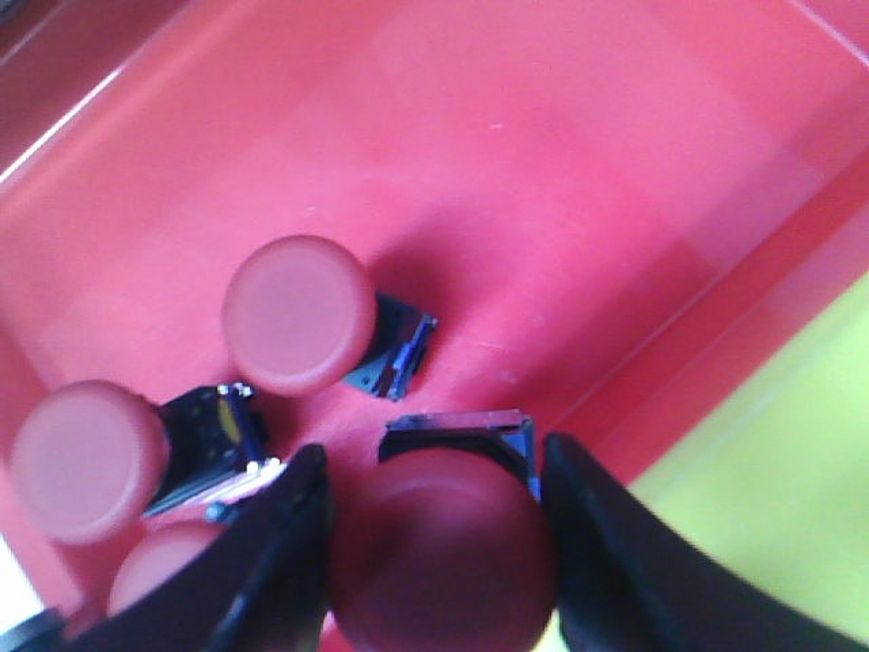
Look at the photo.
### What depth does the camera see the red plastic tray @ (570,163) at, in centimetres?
approx. 22.6 centimetres

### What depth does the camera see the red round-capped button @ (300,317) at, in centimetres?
approx. 15.6 centimetres

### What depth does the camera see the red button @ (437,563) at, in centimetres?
approx. 9.8 centimetres

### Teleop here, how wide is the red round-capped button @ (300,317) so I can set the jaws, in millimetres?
approx. 37 millimetres

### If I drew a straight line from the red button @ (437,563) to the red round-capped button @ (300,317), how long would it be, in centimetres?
approx. 7.5 centimetres

